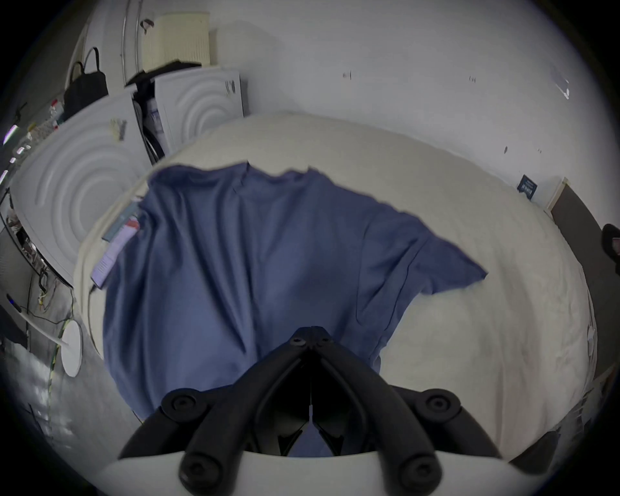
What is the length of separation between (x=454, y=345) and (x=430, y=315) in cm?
4.7

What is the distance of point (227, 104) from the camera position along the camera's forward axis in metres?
0.74

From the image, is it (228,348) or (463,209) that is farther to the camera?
(463,209)

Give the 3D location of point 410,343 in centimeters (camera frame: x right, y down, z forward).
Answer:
(9.7, 9.2, 14.6)

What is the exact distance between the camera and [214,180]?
0.27m

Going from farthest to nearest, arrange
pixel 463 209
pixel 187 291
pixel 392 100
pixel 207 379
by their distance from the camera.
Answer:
pixel 392 100 → pixel 463 209 → pixel 187 291 → pixel 207 379

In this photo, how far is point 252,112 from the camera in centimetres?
96.7

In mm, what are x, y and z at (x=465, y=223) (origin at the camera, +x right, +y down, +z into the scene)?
(275, -45, 247)

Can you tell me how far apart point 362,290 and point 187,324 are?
19.2 centimetres

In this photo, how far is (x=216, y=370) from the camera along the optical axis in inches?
5.35

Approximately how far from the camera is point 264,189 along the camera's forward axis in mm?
255

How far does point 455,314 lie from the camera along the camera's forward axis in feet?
0.52

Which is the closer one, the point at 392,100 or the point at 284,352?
the point at 284,352

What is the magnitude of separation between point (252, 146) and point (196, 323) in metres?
0.38

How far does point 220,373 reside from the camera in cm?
13.5

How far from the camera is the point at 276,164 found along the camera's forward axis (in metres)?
0.30

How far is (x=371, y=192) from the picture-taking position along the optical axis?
0.868 ft

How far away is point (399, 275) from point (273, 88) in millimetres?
1215

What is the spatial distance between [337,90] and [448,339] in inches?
43.63

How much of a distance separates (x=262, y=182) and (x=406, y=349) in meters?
0.28

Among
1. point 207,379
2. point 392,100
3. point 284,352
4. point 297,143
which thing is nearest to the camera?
point 284,352

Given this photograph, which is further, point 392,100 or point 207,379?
point 392,100

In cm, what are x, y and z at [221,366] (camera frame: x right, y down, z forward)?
(-8.5, 11.2, 13.9)
